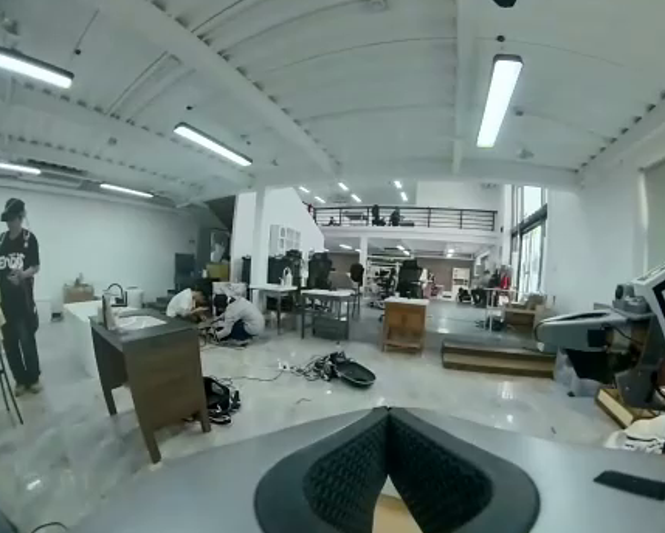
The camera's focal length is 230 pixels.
> What's the distance to the spot at pixel (557, 298) from the camera position?
A. 11.27 m B. 2.89 m C. 5.70 m
B
> If you measured from the camera, how much farther would the spot at pixel (329, 296) be than the spot at pixel (369, 127)?
A. 0.97 m B. 0.51 m
A
> How far back from the lens is the spot at pixel (445, 146)?
A. 5.53 m B. 2.83 m
B
> Check whether the distance from the camera to the spot at pixel (451, 147) is below 2 m.
A. No B. Yes
A
> From this vantage point, how far off is the spot at pixel (585, 183)?
A. 2.13 m B. 10.06 m C. 4.63 m
A
